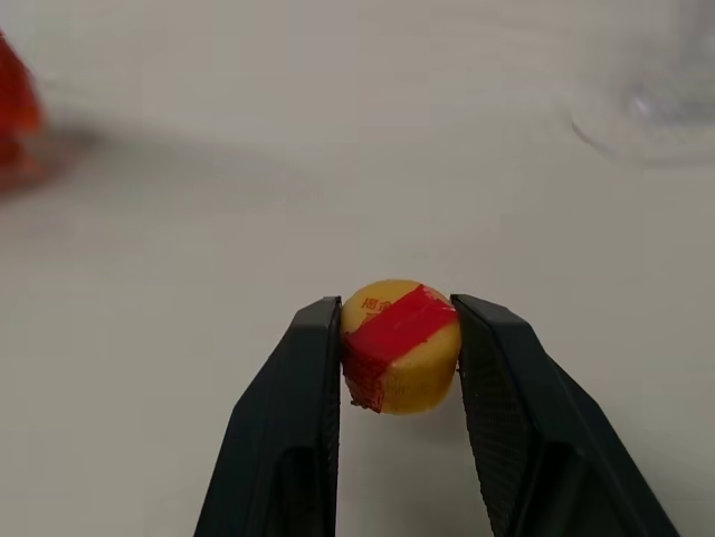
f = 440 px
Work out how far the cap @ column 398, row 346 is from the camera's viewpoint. 85 millimeters
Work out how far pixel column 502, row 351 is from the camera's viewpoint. 71 millimeters
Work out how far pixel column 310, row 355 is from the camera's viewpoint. 71 millimeters
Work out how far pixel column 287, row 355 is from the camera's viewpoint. 72 millimeters
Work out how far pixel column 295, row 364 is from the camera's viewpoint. 70 millimeters
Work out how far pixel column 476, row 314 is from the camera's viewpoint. 82 millimeters
